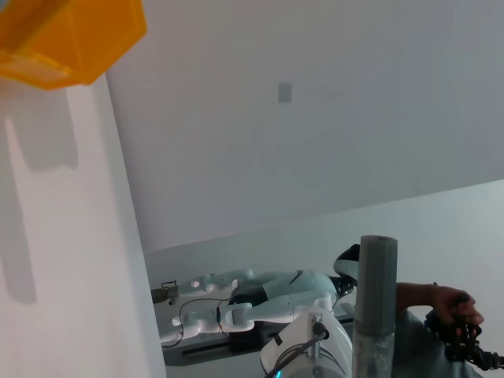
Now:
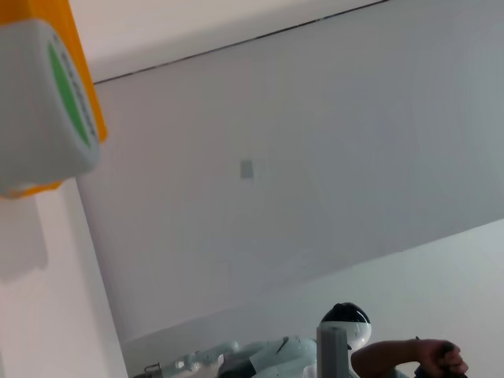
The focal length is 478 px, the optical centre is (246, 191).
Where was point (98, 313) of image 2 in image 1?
[123, 220]
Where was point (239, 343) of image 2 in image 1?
[253, 271]
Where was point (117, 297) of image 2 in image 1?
[143, 208]
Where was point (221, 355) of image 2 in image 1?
[235, 280]
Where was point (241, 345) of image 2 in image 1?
[255, 273]
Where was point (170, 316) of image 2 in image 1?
[193, 232]
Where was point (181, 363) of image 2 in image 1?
[197, 283]
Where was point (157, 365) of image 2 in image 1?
[174, 282]
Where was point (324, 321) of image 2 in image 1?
[339, 259]
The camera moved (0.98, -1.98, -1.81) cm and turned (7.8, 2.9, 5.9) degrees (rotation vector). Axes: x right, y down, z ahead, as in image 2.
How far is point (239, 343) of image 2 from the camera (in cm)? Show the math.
In image 1: (253, 271)
Lens distortion: small
Without the rotation = (253, 271) rotated by (-7.8, -2.9, -5.9) degrees = (241, 340)
Shift in y = 340 - 343 = -3 px, too small to triangulate
Depth by eye ≈ 250.6 cm
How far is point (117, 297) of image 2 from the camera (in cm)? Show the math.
In image 1: (143, 208)
Lens distortion: small
Without the rotation = (143, 208) rotated by (-7.8, -2.9, -5.9) degrees = (121, 287)
Shift in y = 287 - 297 = -10 px
Pixels from centre = 287 - 191 = 96 px
Depth = (focal length * move down - pixels from centre * move ahead) / shift = (478 * (-1.98) - 96 * (-1.81)) / (-10) = (-946.44 - (-173.76)) / (-10) = -772.68 / (-10) = 77.3 cm
